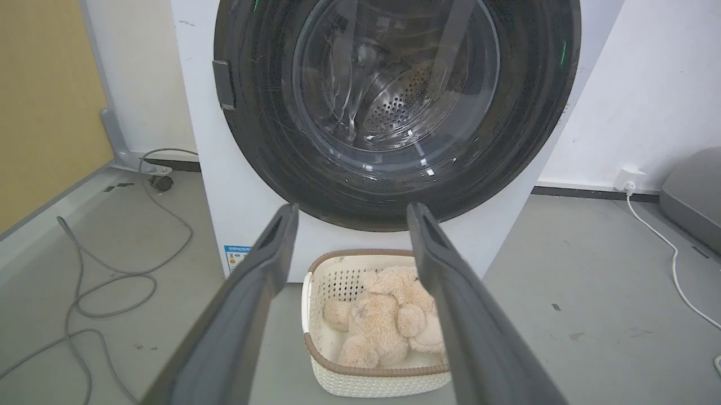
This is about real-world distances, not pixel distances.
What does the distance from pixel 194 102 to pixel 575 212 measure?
136.6cm

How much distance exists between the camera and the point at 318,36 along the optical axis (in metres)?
0.399

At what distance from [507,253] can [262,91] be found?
0.845 m

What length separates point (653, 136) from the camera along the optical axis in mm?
1073

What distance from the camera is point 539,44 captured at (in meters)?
0.365

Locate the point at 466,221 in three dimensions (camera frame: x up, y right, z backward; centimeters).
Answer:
(-5.3, 22.6, -57.2)

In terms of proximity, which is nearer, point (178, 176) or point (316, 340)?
point (316, 340)

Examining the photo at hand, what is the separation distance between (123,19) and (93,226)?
0.633 metres

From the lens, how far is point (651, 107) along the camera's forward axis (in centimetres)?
100.2

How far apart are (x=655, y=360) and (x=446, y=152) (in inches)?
28.71

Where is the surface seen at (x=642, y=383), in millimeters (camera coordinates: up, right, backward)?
(-411, 628, -552)

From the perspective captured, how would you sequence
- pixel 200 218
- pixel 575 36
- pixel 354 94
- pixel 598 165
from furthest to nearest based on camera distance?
pixel 598 165, pixel 200 218, pixel 354 94, pixel 575 36

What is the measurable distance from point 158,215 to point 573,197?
1.652 meters

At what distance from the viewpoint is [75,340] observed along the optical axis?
52.2 centimetres

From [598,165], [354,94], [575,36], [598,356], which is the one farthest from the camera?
[598,165]

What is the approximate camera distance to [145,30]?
0.806 meters

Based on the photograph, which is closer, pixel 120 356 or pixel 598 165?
pixel 120 356

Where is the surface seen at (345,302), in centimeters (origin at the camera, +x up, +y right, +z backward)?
(-23.2, -2.7, -59.9)

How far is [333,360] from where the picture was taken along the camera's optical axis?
1.709 feet

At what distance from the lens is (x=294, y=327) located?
1.968 feet

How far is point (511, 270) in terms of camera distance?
0.811m

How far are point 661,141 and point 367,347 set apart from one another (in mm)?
1490
